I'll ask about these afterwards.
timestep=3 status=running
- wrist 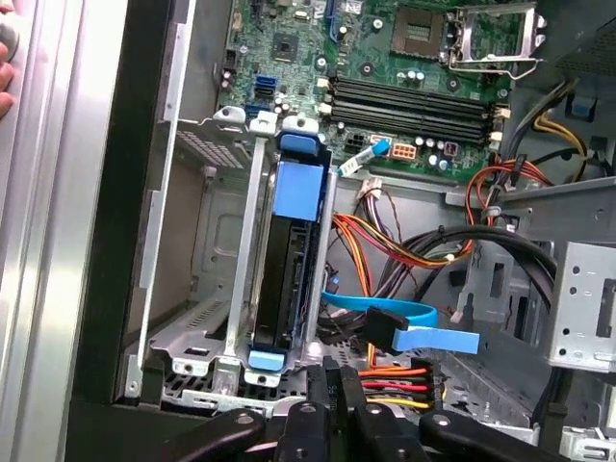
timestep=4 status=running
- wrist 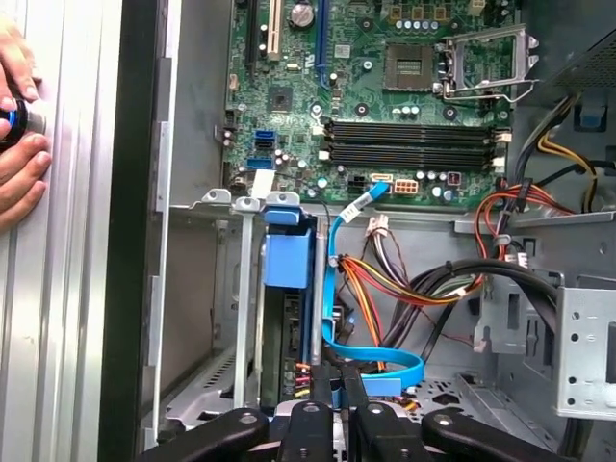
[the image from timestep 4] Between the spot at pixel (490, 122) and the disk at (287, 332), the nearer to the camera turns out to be the disk at (287, 332).
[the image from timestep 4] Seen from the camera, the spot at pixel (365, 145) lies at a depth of 327 mm.
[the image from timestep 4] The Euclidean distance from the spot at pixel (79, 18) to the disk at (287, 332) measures 380 mm.
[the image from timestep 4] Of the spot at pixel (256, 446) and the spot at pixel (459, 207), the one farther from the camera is the spot at pixel (459, 207).
